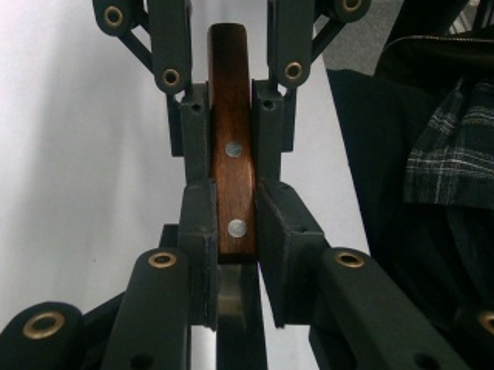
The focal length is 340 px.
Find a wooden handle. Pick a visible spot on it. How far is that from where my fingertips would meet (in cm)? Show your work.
Where the fingertips would meet: at (233, 207), depth ~ 11.4 cm
Wooden handle: at (233, 173), depth ~ 9.1 cm
Forward = object depth - fingertip depth = 9.1 - 11.4 = -2.3 cm
Right of the fingertips ~ -0.2 cm
Down from the fingertips ~ -1.1 cm
Distance = sqrt(forward**2 + right**2 + down**2) = sqrt((-2.3)**2 + (-0.2)**2 + (-1.1)**2) = 2.6 cm
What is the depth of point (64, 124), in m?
0.180
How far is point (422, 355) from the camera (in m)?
0.046
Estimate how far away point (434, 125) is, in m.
0.266
